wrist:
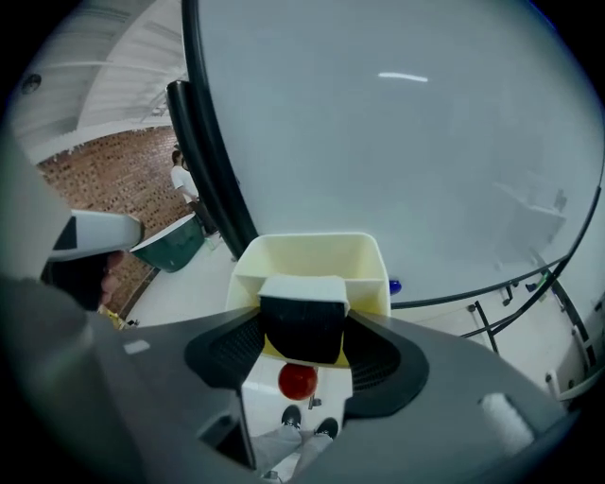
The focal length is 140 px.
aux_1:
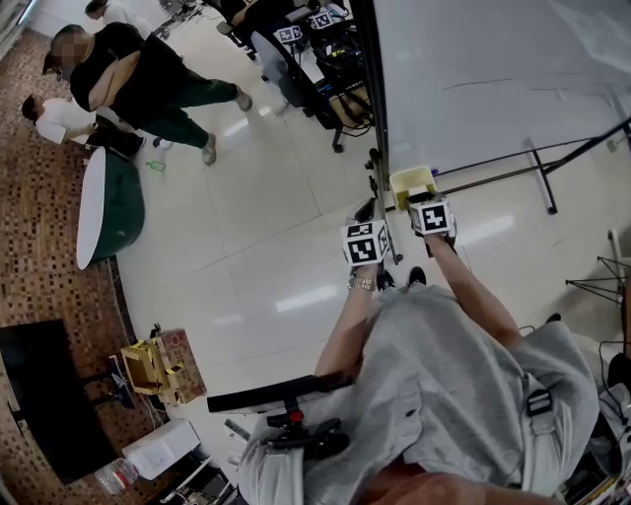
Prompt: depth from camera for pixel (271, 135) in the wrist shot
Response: 8.6 centimeters.

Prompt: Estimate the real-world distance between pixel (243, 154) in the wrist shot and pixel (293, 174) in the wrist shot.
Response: 4.2 centimeters.

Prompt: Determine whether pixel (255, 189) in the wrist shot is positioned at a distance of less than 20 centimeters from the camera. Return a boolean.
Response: True

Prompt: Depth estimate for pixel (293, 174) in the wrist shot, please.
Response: 10.0 centimeters.

